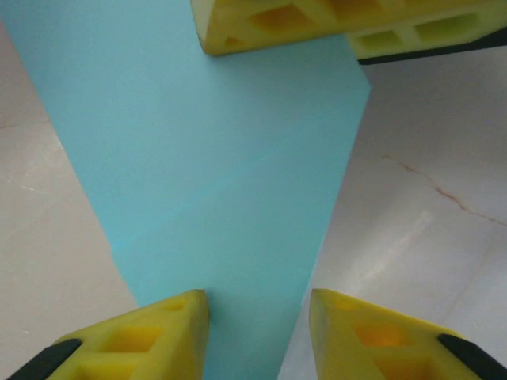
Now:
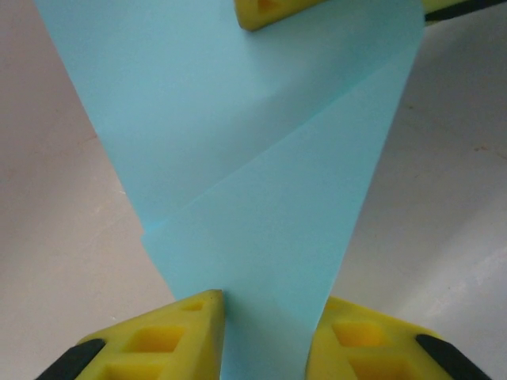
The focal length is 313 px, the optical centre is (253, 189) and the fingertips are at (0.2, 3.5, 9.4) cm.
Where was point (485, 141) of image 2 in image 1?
[388, 150]
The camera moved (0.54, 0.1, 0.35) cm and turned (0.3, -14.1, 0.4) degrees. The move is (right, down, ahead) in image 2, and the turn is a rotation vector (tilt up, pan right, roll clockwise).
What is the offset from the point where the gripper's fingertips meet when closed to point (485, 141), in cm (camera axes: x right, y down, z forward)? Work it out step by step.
Same point in image 1: (388, 150)
Lens distortion: small, but the shift is too small to rely on once the turn is undone
Depth by eye ≈ 9.8 cm
Right of the camera = (x - centre x) * depth / focal length = (485 - 253) * 9.8 / 313 = 7.3 cm
Down from the camera = (y - centre y) * depth / focal length = (141 - 189) * 9.8 / 313 = -1.5 cm
Offset = (right, down, depth) - fingertips = (7.3, -1.5, 9.8) - (0.2, 3.5, 9.4) = (7.1, -5.0, 0.4) cm
Would closing now pinch that exact spot? no
